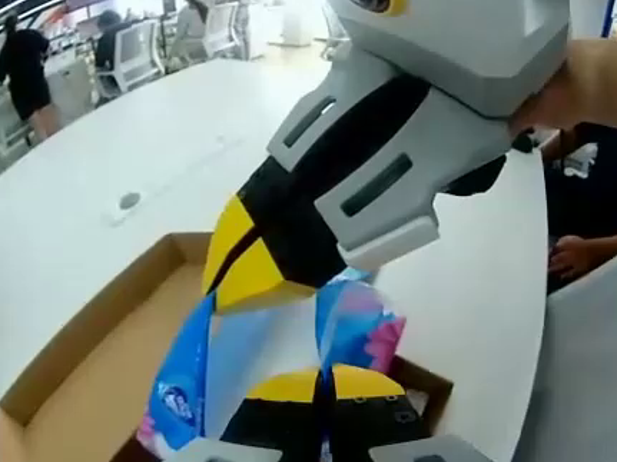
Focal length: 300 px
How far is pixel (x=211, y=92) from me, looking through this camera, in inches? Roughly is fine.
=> approx. 29in
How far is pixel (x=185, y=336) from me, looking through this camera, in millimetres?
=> approx. 118mm
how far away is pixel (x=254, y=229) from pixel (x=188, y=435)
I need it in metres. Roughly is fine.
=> approx. 0.09m
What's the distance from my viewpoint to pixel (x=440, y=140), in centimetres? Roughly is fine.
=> approx. 8cm
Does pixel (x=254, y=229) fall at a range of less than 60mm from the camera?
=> no
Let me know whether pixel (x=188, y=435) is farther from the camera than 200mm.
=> no
